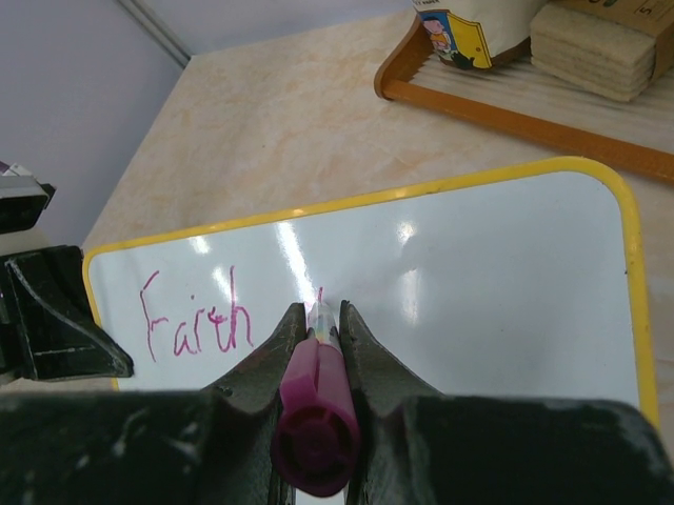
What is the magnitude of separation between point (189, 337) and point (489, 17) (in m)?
0.366

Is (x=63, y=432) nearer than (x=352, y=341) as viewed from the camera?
Yes

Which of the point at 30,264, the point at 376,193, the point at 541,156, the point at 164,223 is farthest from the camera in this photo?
the point at 164,223

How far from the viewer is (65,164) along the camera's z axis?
71.5 centimetres

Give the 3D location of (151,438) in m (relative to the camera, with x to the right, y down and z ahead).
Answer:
(-0.017, 0.016, 0.037)

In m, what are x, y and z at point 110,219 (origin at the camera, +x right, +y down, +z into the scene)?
(-0.389, -0.063, 0.702)

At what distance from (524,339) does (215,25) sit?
2.558 feet

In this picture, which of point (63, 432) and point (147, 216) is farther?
point (147, 216)

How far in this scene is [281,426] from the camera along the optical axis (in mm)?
69

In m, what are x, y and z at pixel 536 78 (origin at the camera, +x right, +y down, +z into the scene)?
(0.195, -0.174, 0.400)

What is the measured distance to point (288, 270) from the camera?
0.755 feet

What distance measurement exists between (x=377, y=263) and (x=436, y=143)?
0.270 metres

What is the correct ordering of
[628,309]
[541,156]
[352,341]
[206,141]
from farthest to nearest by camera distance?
[206,141], [541,156], [628,309], [352,341]

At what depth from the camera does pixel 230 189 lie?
57.0 centimetres

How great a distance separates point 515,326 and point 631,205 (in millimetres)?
65

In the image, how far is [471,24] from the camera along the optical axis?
0.372 meters

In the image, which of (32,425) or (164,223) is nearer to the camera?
(32,425)

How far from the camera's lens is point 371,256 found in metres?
0.206

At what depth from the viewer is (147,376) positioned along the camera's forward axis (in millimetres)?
307

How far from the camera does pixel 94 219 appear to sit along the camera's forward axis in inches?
30.20

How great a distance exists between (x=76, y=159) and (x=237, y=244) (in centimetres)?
65.3

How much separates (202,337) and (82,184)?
629 mm

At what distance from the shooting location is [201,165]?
2.075 feet
